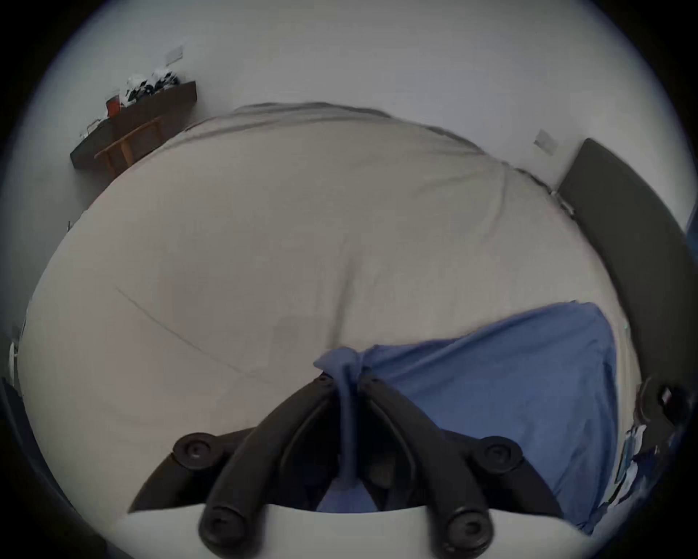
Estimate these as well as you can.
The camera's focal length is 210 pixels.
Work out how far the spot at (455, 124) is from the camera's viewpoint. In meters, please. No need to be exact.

Roughly 0.74 m from the viewpoint.

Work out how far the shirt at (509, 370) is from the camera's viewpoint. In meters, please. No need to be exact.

Roughly 0.16 m from the viewpoint.

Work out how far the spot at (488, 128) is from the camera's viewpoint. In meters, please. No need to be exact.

Roughly 0.70 m from the viewpoint.

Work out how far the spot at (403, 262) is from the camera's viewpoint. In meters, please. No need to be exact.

Roughly 0.23 m from the viewpoint.

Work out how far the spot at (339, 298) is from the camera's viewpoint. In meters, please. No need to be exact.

Roughly 0.20 m from the viewpoint.

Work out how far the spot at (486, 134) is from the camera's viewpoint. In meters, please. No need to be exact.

Roughly 0.73 m from the viewpoint.

